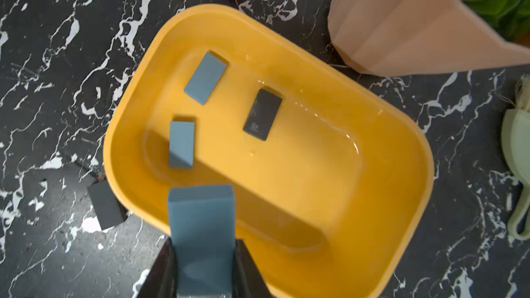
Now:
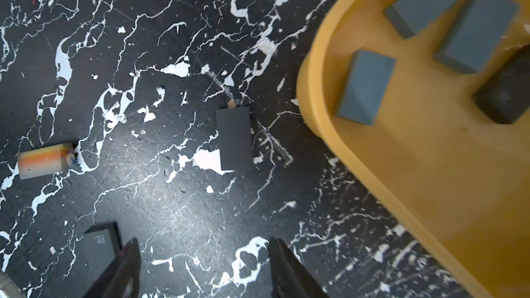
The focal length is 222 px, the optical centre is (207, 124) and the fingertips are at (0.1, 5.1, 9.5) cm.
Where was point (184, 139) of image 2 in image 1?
[71, 214]
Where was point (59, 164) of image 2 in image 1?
out of view
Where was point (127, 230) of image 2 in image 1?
out of view
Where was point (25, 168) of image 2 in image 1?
out of view
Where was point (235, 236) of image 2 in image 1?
[129, 276]
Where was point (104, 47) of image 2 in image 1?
out of view
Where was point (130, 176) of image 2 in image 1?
[34, 257]
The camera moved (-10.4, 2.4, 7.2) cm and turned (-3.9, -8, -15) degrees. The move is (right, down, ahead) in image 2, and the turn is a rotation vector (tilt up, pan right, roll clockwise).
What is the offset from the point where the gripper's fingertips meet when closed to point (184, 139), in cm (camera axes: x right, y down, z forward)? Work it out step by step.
Same point in image 1: (71, 214)
Lens distortion: small
With the camera's turn undone = (71, 214) rotated by (3.9, 8, 15) degrees = (98, 160)
Parallax in x = 98 − 184 = -86 px
Pixels from centre = 98 − 207 = -109 px
Depth = (focal length × move right − pixels from centre × move ahead) ÷ parallax = (222 × (-10.4) − (-109) × 7.2) ÷ (-86) = (-2308.8 − (-784.8)) ÷ (-86) = -1524 ÷ (-86) = 17.7 cm
Right of the camera = (x − centre x) × depth ÷ focal length = (184 − 207) × 17.7 ÷ 222 = -1.8 cm
Down from the camera = (y − centre y) × depth ÷ focal length = (139 − 124) × 17.7 ÷ 222 = 1.2 cm
Offset = (right, down, depth) − fingertips = (-1.8, 1.2, 17.7) − (0.1, 5.1, 9.5) = (-1.9, -3.9, 8.2) cm
Between the fingers? no
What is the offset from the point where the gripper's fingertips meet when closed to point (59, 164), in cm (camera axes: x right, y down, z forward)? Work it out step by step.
Same point in image 1: out of view, so can't triangulate
Estimated depth ≈ 17.7 cm
Right of the camera ≈ -11.8 cm
Down from the camera ≈ 3.0 cm
Offset = (right, down, depth) − fingertips = (-11.8, 3.0, 17.7) − (0.1, 5.1, 9.5) = (-11.9, -2.1, 8.2) cm
Between the fingers? no
